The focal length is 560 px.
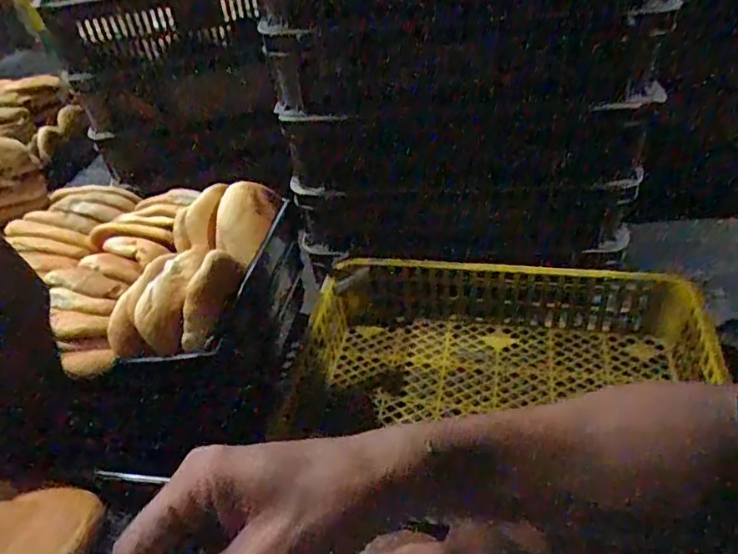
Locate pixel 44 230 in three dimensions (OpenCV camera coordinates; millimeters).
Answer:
(-511, -73, 887)

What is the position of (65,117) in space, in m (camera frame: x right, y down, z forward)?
(-0.890, -0.469, 1.650)

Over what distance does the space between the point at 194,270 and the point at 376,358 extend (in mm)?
400

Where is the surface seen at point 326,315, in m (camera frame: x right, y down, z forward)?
(-0.075, 0.067, 0.977)

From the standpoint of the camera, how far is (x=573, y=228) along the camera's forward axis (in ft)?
2.976

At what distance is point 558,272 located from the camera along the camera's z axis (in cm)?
94.6

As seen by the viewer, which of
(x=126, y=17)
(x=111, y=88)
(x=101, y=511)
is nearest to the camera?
(x=101, y=511)

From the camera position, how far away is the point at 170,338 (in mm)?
700

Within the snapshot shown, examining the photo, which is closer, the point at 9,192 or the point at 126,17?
the point at 9,192

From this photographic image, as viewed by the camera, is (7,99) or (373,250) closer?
(373,250)

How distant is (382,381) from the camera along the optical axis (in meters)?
0.975

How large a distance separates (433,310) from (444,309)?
2.0cm

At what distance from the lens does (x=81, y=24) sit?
1.160 metres

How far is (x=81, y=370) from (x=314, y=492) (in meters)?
0.562

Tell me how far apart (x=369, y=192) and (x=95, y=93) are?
72.6 centimetres

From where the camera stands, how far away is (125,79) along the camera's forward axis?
124.4 cm

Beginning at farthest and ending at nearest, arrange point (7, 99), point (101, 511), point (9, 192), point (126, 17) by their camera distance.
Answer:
point (7, 99) > point (126, 17) > point (9, 192) > point (101, 511)

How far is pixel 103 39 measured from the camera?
3.867ft

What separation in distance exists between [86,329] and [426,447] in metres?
0.590

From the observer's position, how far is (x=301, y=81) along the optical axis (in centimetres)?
88.6

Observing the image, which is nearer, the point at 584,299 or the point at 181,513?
the point at 181,513

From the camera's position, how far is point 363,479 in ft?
0.804

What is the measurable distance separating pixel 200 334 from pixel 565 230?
1.884ft
